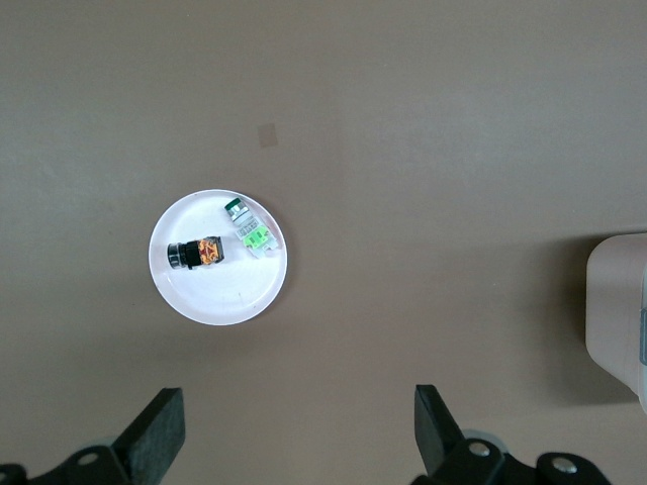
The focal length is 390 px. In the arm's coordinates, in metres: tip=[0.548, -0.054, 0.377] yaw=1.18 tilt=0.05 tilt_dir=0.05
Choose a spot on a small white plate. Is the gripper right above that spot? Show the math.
Small white plate: pixel (227, 292)
Spot straight below the gripper: (313, 255)
Gap right in the image ≈ -0.122 m
Gap up in the image ≈ -0.049 m
Image right, in the arm's axes = (cos(yaw), sin(yaw)) = (cos(1.18), sin(1.18)) = (0.381, 0.925)
Image up, in the arm's axes = (-sin(yaw), cos(yaw)) = (-0.925, 0.381)
Move = gap right × image right + gap up × image up = -0.122 × (0.381, 0.925) + (-0.049) × (-0.925, 0.381) = (-0.001, -0.132) m
Goal = tip + move = (0.548, -0.054) + (-0.001, -0.132) = (0.547, -0.186) m
Length of the move = √((-0.001)² + (-0.132)²) = 0.132 m
Lined up (within 0.02 m)? 0.132 ≥ 0.02, so no
